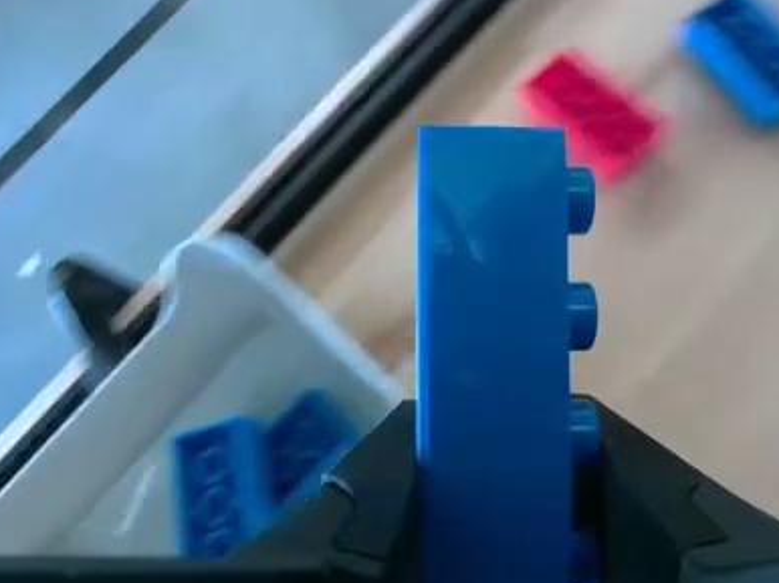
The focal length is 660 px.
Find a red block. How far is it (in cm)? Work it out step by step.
Position in the image: (570, 97)
Endpoints: (546, 65), (642, 161)
Apparent size = sqrt((642 - 546)^2 + (161 - 65)^2) = 136 px
Real size ≈ 6.6 cm
Depth = focal length * real size / apparent size = 660 * 6.6 / 136 = 32.0 cm
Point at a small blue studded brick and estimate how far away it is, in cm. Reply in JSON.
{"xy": [220, 467], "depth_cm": 27.3}
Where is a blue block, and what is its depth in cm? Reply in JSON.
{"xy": [749, 47], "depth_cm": 29.5}
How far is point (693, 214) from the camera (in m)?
0.298
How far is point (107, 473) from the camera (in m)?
0.314
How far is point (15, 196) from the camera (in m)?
1.579
